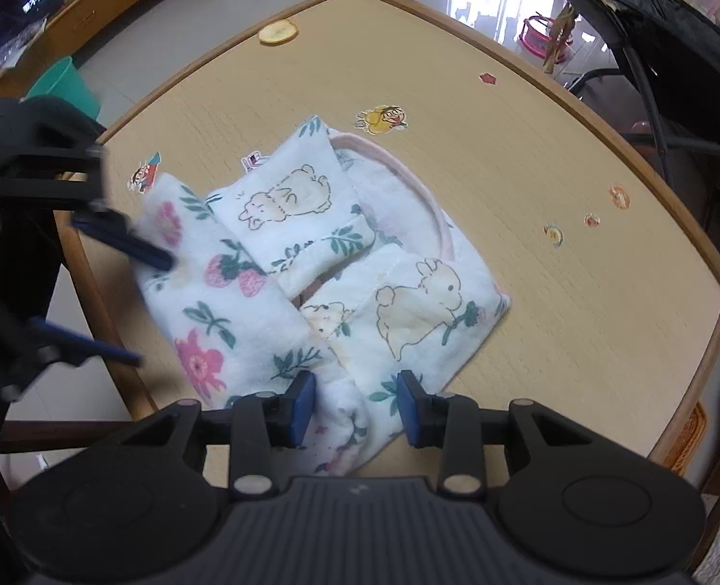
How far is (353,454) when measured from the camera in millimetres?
151

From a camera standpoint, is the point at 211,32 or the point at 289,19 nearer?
the point at 289,19

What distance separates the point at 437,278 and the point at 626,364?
14.6cm

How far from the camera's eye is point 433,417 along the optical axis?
4.01 inches

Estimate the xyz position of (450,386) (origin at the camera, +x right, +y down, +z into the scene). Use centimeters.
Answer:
(4.9, 5.1, 18.5)

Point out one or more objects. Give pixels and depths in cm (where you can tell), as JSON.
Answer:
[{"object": "white baby garment", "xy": [314, 262], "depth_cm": 17.4}, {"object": "round wooden table", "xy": [530, 157], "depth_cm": 21.9}, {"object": "dark folding chair", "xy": [674, 70]}, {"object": "green bucket", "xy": [64, 87]}]

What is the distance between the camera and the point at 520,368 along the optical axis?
18.7 centimetres

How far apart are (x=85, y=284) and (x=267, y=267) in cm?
17.1

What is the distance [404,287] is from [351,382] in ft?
0.164

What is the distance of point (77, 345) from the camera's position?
0.130m

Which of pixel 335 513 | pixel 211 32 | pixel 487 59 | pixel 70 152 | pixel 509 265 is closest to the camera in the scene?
pixel 335 513

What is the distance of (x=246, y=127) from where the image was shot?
0.804 ft

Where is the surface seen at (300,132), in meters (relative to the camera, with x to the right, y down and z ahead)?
(-0.036, -0.097, 0.200)

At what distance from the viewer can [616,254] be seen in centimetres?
19.8

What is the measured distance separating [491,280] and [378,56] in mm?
218

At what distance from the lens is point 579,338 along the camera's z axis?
0.615ft

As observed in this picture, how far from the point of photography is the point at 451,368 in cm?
17.0

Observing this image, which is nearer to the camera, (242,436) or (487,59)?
(242,436)
